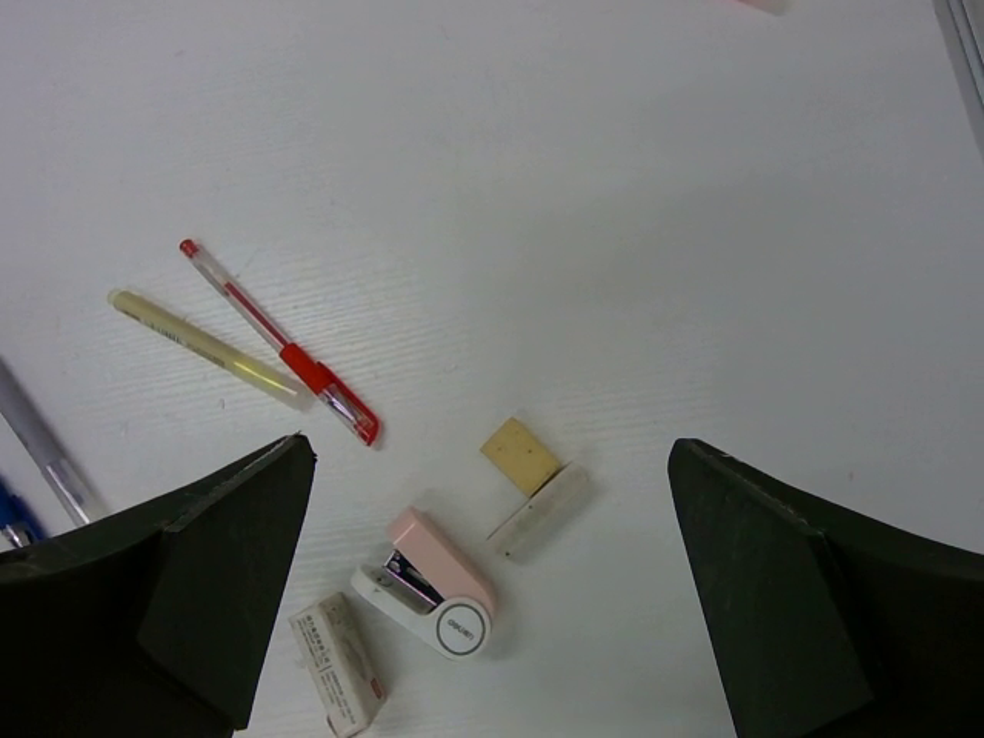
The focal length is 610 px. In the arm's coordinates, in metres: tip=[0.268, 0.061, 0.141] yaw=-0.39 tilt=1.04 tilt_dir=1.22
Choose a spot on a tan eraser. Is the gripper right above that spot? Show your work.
Tan eraser: at (521, 452)
Where the gripper would land: (510, 463)
Gap right in the picture ~ 0.005 m
Gap up in the picture ~ 0.005 m
Picture right, in the arm's axes = (cos(yaw), sin(yaw)) = (cos(-0.39), sin(-0.39)) = (0.925, -0.380)
Picture up, in the arm's axes = (-sin(yaw), cos(yaw)) = (0.380, 0.925)
Move = gap right * picture right + gap up * picture up = 0.005 * (0.925, -0.380) + 0.005 * (0.380, 0.925) = (0.007, 0.003) m
New position = tip + move = (0.268, 0.061) + (0.007, 0.003) = (0.275, 0.064) m
Distance to move = sqrt(0.007**2 + 0.003**2) = 0.008 m
Lined up (within 0.02 m)? 0.008 < 0.02, so yes
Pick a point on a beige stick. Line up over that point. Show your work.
Beige stick: at (208, 346)
Where the gripper would land: (510, 463)
Gap right in the picture ~ -0.151 m
Gap up in the picture ~ 0.059 m
Picture right, in the arm's axes = (cos(yaw), sin(yaw)) = (cos(-0.39), sin(-0.39)) = (0.925, -0.380)
Picture up, in the arm's axes = (-sin(yaw), cos(yaw)) = (0.380, 0.925)
Move = gap right * picture right + gap up * picture up = -0.151 * (0.925, -0.380) + 0.059 * (0.380, 0.925) = (-0.117, 0.112) m
New position = tip + move = (0.268, 0.061) + (-0.117, 0.112) = (0.151, 0.173) m
Distance to move = sqrt((-0.117)**2 + 0.112**2) = 0.162 m
Already lined up (within 0.02 m)? 0.162 >= 0.02, so no
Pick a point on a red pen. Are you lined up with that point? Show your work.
Red pen: at (285, 346)
Where the gripper would land: (510, 463)
Gap right in the picture ~ -0.110 m
Gap up in the picture ~ 0.058 m
Picture right, in the arm's axes = (cos(yaw), sin(yaw)) = (cos(-0.39), sin(-0.39)) = (0.925, -0.380)
Picture up, in the arm's axes = (-sin(yaw), cos(yaw)) = (0.380, 0.925)
Move = gap right * picture right + gap up * picture up = -0.110 * (0.925, -0.380) + 0.058 * (0.380, 0.925) = (-0.080, 0.095) m
New position = tip + move = (0.268, 0.061) + (-0.080, 0.095) = (0.188, 0.156) m
Distance to move = sqrt((-0.080)**2 + 0.095**2) = 0.124 m
Lined up (within 0.02 m)? 0.124 >= 0.02, so no
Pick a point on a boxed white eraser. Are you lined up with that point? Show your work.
Boxed white eraser: at (340, 663)
Where the gripper would land: (510, 463)
Gap right in the picture ~ -0.071 m
Gap up in the picture ~ -0.082 m
Picture right, in the arm's axes = (cos(yaw), sin(yaw)) = (cos(-0.39), sin(-0.39)) = (0.925, -0.380)
Picture up, in the arm's axes = (-sin(yaw), cos(yaw)) = (0.380, 0.925)
Move = gap right * picture right + gap up * picture up = -0.071 * (0.925, -0.380) + (-0.082) * (0.380, 0.925) = (-0.097, -0.049) m
New position = tip + move = (0.268, 0.061) + (-0.097, -0.049) = (0.171, 0.012) m
Distance to move = sqrt((-0.097)**2 + (-0.049)**2) = 0.109 m
Lined up (within 0.02 m)? 0.109 >= 0.02, so no
